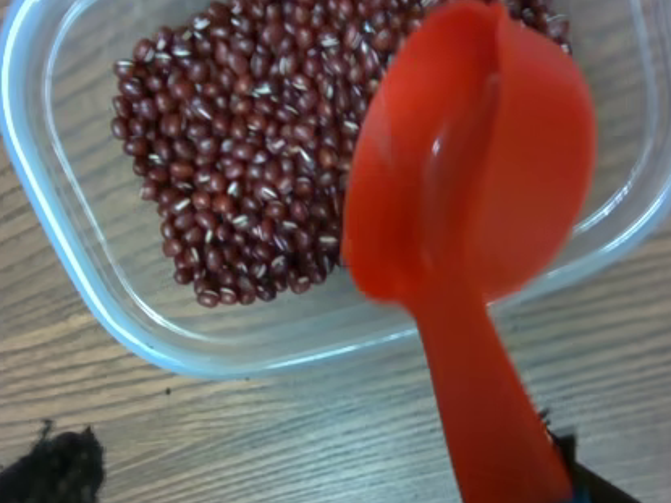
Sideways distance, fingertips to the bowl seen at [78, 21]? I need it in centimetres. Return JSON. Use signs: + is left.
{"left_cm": 8.8}
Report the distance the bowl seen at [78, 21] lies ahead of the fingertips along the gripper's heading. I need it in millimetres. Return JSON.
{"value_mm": 146}
